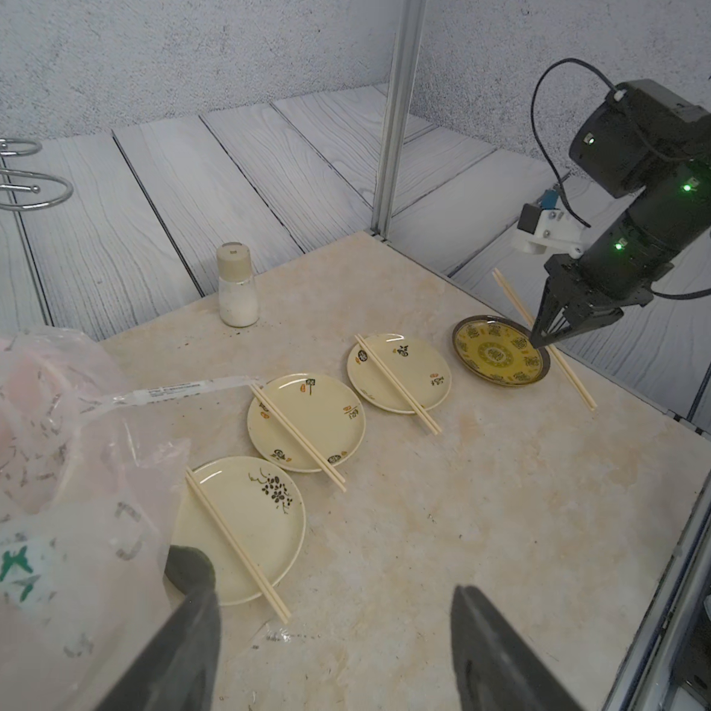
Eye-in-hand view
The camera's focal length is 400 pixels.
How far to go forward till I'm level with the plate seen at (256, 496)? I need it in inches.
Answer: approx. 11 inches
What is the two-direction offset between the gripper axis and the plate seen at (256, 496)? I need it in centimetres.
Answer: left by 7 centimetres; down by 23 centimetres
